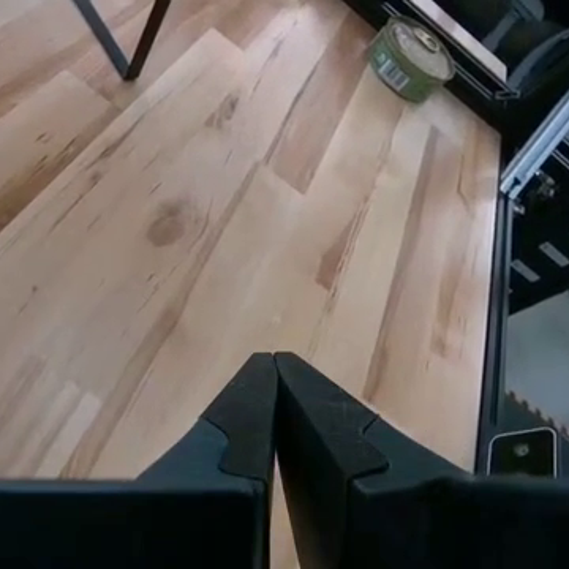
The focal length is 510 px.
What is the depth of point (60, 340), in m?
0.242
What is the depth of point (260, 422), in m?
0.072
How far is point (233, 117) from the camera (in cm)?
37.7
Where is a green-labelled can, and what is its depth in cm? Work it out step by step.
Pixel: (411, 62)
Endpoints: (380, 30), (437, 87)
Apparent span = √((437 - 380)² + (87 - 30)²) = 81 px
Physical span ≈ 8.2 cm
Depth = focal length · physical span / apparent span = 510 · 8.2 / 81 = 51.6 cm
